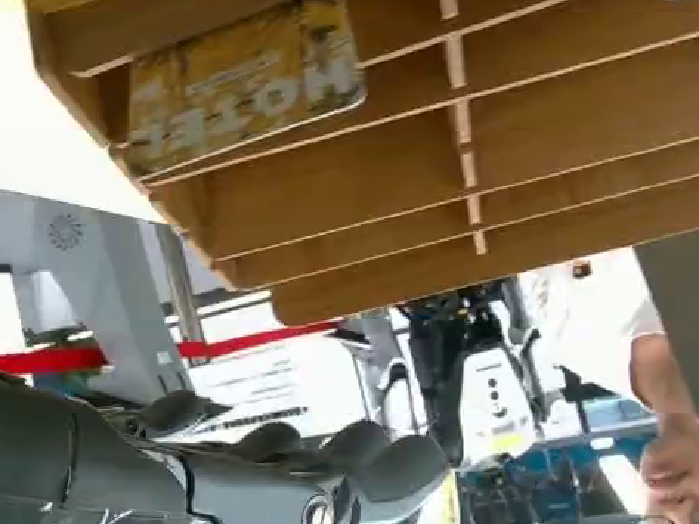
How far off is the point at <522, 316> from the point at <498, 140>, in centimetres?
Estimated: 222.1 centimetres.
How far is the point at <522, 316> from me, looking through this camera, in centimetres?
The camera is 236.3 centimetres from the point at <522, 316>.
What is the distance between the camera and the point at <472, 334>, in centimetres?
It's about 226.2 centimetres away.
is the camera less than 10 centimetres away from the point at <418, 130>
no
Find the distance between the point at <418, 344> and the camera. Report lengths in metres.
The camera is 2.233 metres from the point at <418, 344>.
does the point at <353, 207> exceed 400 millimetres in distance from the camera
no
